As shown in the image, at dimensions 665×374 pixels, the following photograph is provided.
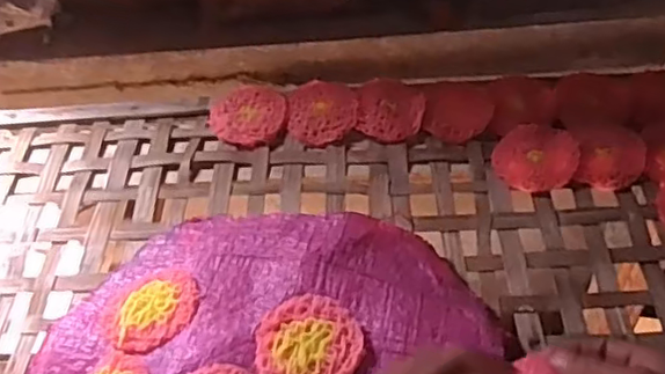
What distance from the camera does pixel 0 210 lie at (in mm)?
688

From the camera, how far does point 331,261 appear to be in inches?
22.73

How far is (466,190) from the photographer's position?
26.08 inches

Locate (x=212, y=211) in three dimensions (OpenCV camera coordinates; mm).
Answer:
(-111, 22, 668)

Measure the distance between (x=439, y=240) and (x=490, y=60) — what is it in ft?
1.368

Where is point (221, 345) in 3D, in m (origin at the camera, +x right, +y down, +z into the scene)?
(-0.082, 0.117, 0.537)

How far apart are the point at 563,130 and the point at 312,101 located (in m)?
0.252

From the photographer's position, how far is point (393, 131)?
2.324ft

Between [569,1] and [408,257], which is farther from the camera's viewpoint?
[569,1]

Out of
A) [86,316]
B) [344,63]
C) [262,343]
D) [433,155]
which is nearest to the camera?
[262,343]

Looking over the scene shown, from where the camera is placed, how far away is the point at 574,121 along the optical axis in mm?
693

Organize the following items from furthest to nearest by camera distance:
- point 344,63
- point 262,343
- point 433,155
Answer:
point 344,63 → point 433,155 → point 262,343

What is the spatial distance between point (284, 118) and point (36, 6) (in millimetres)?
497

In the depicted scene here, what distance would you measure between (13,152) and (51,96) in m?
0.336

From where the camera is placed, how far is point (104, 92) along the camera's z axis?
1.047 m

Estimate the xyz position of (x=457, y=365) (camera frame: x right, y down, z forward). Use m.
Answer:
(0.069, 0.099, 0.396)

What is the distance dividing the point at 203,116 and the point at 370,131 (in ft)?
0.584

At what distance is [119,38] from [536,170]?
66.1 centimetres

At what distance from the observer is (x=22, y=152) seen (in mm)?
744

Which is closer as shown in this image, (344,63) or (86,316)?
(86,316)

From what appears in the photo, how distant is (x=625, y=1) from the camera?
0.992 m

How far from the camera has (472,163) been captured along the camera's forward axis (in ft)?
2.232

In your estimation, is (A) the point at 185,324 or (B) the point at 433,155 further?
(B) the point at 433,155
